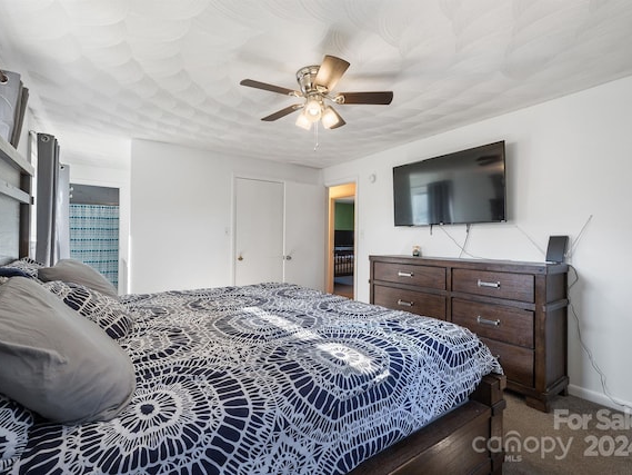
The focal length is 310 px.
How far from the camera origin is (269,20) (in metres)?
1.59

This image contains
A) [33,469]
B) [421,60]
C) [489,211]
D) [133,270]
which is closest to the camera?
[33,469]

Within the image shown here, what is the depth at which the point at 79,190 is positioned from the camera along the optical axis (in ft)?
15.6

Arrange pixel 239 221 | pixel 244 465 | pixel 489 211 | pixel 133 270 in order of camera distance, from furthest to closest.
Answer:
pixel 239 221
pixel 133 270
pixel 489 211
pixel 244 465

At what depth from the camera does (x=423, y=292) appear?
2.87 meters

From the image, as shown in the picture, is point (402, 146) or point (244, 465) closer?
point (244, 465)

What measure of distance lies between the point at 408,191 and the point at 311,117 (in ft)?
5.78

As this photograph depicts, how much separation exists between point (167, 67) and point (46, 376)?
198 centimetres

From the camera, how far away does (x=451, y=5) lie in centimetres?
149

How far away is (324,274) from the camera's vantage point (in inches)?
195

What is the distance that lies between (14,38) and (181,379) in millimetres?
2157

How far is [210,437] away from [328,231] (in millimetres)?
4298

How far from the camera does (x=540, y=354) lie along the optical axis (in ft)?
7.07

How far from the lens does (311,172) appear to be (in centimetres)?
490

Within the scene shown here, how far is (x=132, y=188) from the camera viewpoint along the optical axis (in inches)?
137

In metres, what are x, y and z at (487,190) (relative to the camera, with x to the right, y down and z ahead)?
(1.55, -0.42, 2.79)

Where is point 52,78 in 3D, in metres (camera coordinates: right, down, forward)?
(-1.86, -1.13, 2.16)

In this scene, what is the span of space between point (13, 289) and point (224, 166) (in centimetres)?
333

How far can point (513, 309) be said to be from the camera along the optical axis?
2287mm

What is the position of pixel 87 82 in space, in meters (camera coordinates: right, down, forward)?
(-1.66, -1.12, 2.21)

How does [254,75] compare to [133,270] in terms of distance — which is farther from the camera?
[133,270]

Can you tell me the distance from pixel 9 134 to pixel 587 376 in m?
4.25

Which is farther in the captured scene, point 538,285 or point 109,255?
point 109,255
